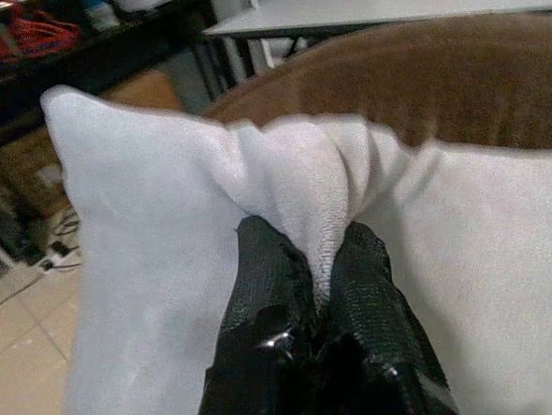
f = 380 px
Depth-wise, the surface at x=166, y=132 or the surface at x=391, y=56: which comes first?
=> the surface at x=166, y=132
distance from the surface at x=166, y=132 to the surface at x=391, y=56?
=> 19.6 inches
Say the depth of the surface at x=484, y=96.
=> 17.9 inches
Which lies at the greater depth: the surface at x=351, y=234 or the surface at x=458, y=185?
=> the surface at x=458, y=185
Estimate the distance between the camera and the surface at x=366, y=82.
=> 21.7 inches
